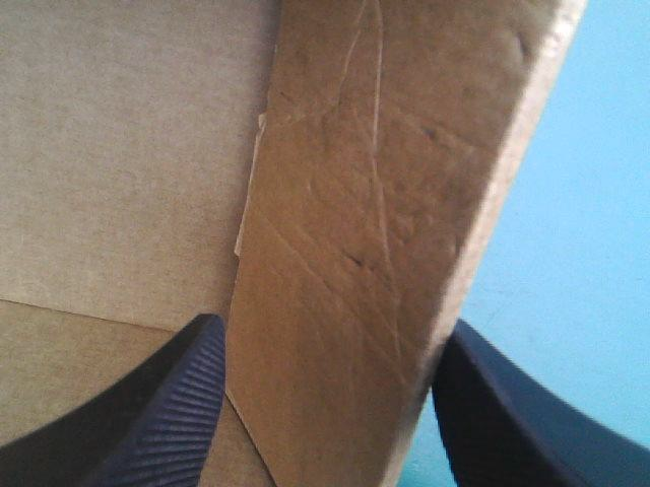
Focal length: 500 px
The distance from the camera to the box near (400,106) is 119mm.
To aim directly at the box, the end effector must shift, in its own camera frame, up.
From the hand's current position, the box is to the right.
